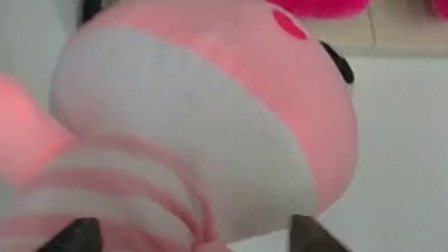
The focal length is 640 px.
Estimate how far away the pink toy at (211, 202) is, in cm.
21.8
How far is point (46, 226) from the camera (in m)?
0.185
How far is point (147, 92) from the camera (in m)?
0.209
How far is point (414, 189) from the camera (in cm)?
57.9
